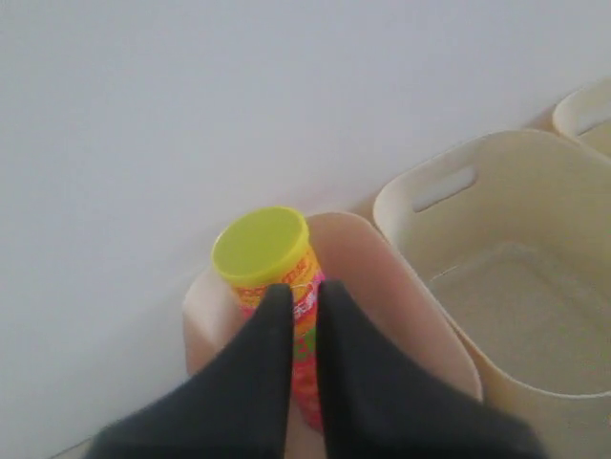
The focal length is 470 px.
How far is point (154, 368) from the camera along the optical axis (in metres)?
0.497

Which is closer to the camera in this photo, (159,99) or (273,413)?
(273,413)

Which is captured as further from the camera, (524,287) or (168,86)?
(524,287)

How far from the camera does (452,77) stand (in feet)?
1.361

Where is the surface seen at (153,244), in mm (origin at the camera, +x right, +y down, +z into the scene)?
(-133, 32, 416)

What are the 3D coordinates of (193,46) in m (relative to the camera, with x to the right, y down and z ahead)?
(-0.078, -0.115, 0.335)

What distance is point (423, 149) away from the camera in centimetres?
45.3

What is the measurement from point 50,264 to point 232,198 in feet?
0.525

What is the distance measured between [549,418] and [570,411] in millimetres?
18

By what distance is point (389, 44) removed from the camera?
0.380 metres

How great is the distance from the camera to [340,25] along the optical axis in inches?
14.14

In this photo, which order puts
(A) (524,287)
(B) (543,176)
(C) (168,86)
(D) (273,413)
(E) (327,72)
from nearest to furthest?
(D) (273,413)
(C) (168,86)
(E) (327,72)
(B) (543,176)
(A) (524,287)

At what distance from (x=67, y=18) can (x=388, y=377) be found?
0.317m

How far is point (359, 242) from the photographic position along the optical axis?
431 mm

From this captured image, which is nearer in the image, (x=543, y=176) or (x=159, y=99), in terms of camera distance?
(x=159, y=99)

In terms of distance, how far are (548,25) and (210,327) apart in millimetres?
395

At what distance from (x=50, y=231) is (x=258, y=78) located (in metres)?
0.207

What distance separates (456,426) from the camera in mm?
57

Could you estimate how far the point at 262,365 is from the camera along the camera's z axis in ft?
0.252

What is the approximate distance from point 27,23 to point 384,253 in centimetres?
30.5

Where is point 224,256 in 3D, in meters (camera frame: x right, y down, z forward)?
(-0.055, 0.034, 0.329)

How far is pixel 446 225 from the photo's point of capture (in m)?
0.496

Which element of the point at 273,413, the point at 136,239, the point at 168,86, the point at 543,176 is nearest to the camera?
the point at 273,413
